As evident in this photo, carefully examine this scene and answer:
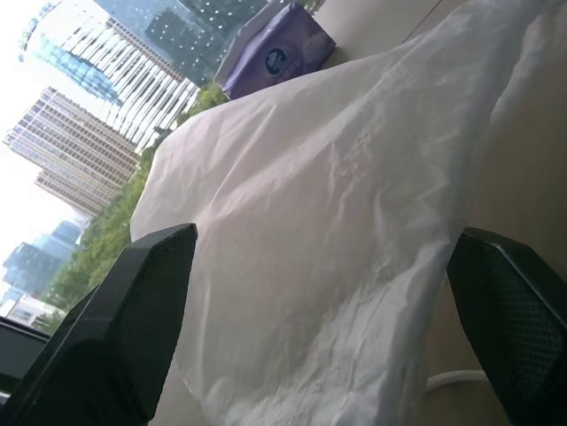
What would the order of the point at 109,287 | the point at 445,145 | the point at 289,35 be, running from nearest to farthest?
the point at 109,287 < the point at 445,145 < the point at 289,35

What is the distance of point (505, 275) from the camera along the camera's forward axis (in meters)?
0.070

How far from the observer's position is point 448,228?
0.079m

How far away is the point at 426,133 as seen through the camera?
0.094 m

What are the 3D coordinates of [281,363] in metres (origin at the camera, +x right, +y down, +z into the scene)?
(-0.001, 0.041, 0.097)

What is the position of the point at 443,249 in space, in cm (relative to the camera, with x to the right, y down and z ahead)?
(3.6, 0.8, 7.9)

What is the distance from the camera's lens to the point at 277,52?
0.355 metres

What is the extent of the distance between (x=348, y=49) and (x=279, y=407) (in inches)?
13.73

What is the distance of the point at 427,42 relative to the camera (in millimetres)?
111

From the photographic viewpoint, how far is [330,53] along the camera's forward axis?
387mm

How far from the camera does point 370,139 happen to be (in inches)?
4.20

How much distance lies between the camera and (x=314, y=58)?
0.377 metres

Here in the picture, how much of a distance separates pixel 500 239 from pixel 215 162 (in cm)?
14.7

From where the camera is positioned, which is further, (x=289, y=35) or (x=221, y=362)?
(x=289, y=35)

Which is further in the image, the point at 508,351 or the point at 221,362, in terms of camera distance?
the point at 221,362

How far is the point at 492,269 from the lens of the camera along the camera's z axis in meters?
0.074

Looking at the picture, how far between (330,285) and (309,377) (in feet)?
0.082

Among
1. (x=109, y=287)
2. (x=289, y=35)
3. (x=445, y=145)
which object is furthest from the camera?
(x=289, y=35)

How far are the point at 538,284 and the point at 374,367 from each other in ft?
0.114

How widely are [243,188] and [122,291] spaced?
0.332 ft

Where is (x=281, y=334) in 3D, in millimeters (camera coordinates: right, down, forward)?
(-1, 35, 102)

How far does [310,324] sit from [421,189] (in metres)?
0.046

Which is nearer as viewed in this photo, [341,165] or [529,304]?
[529,304]
